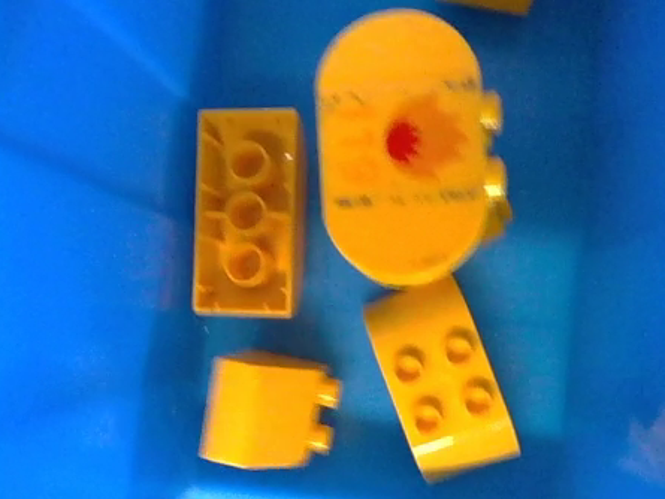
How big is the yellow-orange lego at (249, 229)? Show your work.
Real span ≈ 6.4 cm
Edge pixels: (247, 316), (253, 110)
Span in pixels = √((253 - 247)² + (316 - 110)²) = 206 px
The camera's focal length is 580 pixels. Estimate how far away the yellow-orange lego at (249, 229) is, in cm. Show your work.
Distance = focal length × real span / span in pixels = 580 × 6.4 / 206 = 18.0 cm
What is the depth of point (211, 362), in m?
0.206
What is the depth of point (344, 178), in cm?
13.7
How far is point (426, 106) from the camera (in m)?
0.134
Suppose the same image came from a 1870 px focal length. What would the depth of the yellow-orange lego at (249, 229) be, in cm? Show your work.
Distance = focal length × real span / span in pixels = 1870 × 6.4 / 206 = 58.1 cm
